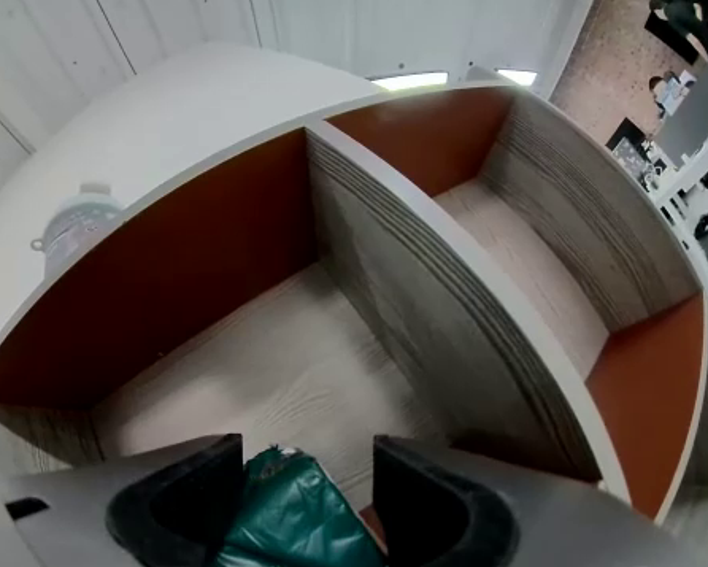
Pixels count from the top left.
lens-to-point at 113,316 distance ... 105 mm
sensor-to-point at 415,196 distance ... 93 mm
sensor-to-point at 246,296 distance ... 193 mm
est. distance the point at 392,461 to the point at 415,196 ... 98 mm
far object the point at 402,210 vs the point at 284,364 ... The point at 284,364
measured distance the point at 462,324 to the point at 284,364 ... 138 mm
